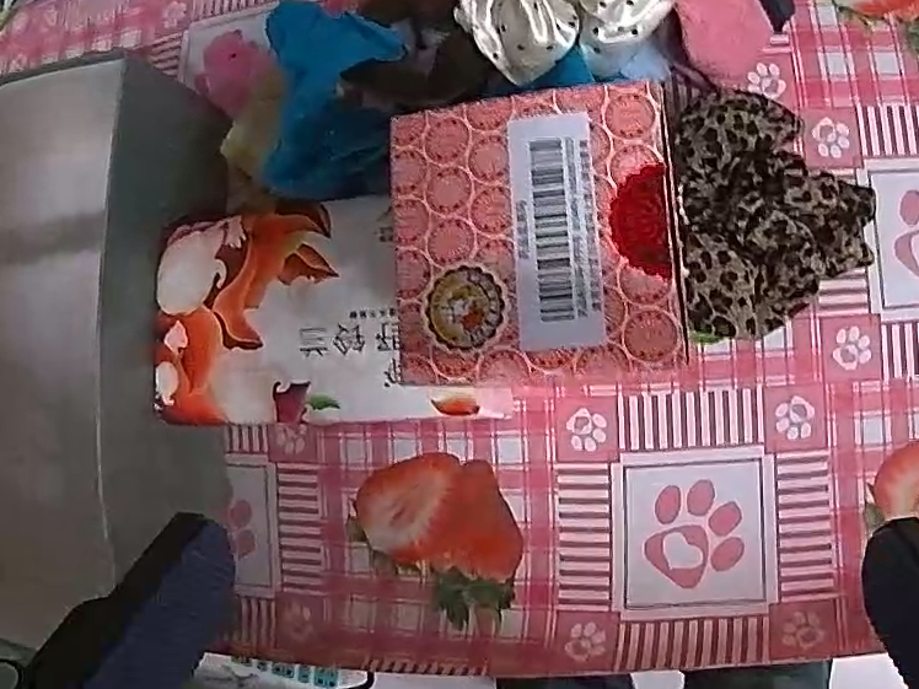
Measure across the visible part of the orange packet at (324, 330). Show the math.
True size ≈ 8.9 cm
Opposite edges: (317, 209), (330, 425)
Size in pixels = sqrt((330 - 317)^2 + (425 - 209)^2) = 216 px
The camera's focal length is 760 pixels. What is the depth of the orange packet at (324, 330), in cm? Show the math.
Distance from the camera = focal length * true size / size in pixels = 760 * 8.9 / 216 = 31.3 cm
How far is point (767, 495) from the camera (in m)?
0.32
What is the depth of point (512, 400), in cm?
34.8
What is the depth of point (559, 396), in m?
0.34
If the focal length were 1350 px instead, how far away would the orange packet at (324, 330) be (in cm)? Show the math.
Distance from the camera = focal length * true size / size in pixels = 1350 * 8.9 / 216 = 55.6 cm
